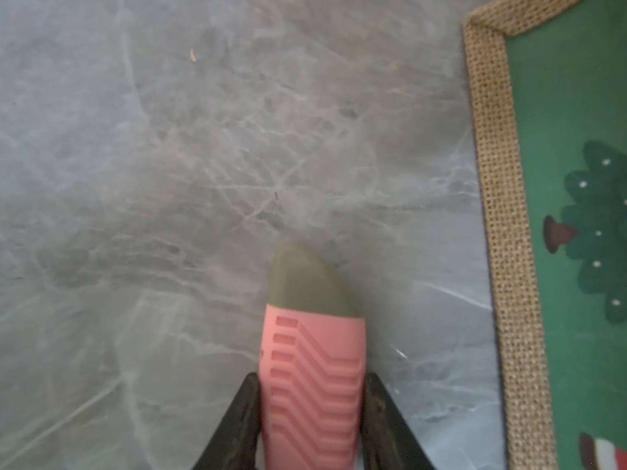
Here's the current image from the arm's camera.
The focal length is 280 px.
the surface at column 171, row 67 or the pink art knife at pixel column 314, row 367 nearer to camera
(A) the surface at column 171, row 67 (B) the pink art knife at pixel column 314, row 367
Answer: B
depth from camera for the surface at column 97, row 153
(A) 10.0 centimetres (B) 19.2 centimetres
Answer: A
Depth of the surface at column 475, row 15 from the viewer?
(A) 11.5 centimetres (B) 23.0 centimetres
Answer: A
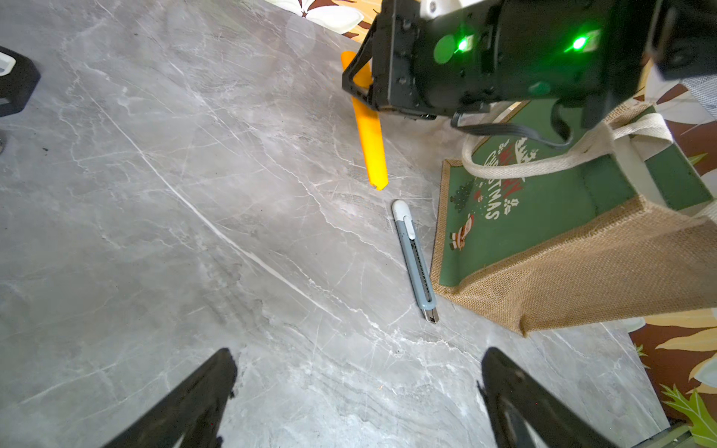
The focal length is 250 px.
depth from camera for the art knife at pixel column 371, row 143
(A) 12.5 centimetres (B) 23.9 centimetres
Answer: B
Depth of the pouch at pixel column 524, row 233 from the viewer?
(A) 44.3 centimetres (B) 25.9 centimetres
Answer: B
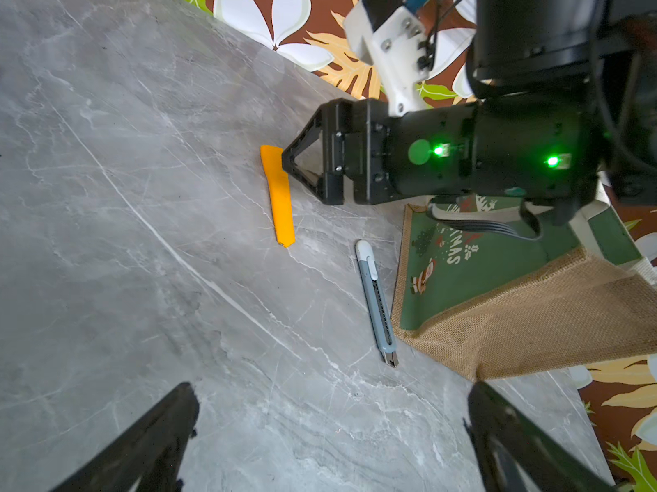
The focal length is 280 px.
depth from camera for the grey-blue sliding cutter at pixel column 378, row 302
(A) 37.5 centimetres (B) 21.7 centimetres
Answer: A
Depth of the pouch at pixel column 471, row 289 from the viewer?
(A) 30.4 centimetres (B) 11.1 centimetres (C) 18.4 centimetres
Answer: A
